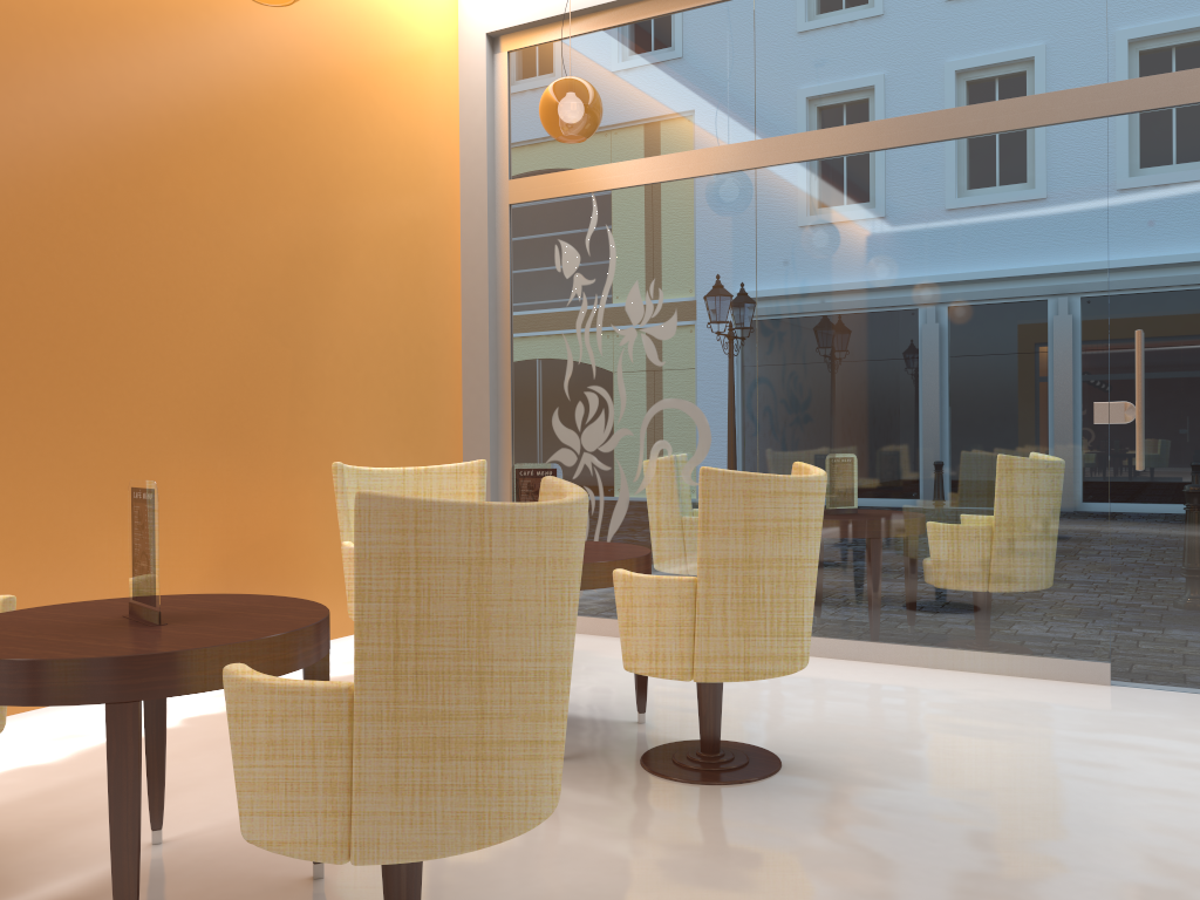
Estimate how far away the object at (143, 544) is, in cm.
248.7
